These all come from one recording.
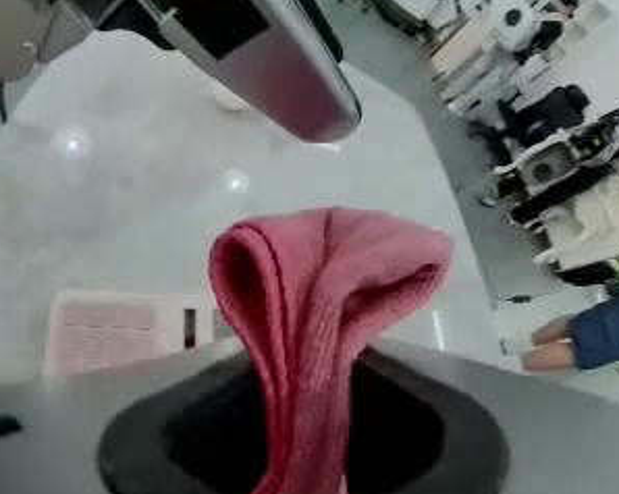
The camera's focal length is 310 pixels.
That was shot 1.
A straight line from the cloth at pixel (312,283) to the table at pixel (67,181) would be 25.3 cm long.
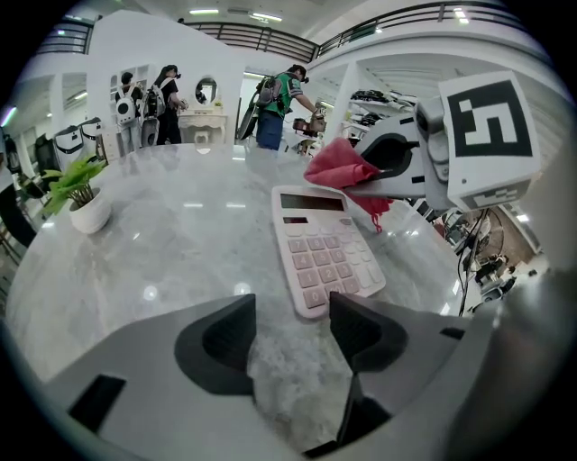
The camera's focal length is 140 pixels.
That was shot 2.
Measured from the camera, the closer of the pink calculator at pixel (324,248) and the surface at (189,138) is the pink calculator at pixel (324,248).
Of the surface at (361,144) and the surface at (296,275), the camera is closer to the surface at (296,275).
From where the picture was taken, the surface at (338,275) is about 12.5 cm away.
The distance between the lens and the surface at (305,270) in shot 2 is 11.9 cm.
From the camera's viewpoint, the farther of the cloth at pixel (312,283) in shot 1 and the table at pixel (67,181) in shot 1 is the table.
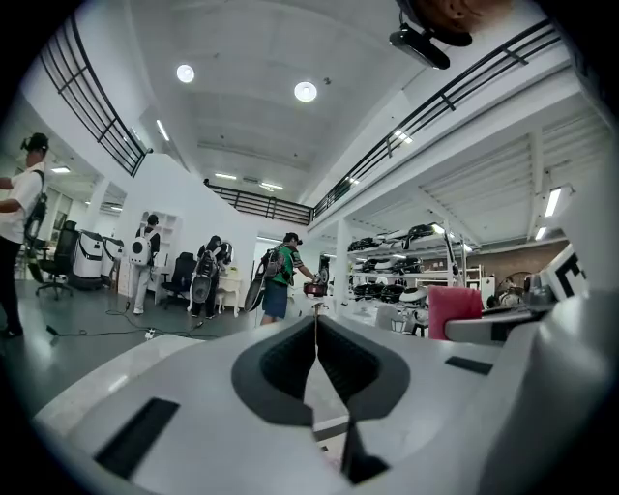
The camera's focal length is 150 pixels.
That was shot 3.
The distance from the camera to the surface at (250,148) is 451.4 cm.
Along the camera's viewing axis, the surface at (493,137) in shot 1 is 304.4 cm out.
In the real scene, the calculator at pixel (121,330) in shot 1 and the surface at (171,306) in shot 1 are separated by 4.0 cm, point to point.
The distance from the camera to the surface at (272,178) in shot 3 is 602.1 cm.
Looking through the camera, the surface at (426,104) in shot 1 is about 258.7 cm away.
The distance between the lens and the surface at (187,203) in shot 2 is 16.4 cm.
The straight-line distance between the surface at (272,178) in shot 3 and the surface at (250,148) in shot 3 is 170.2 cm.
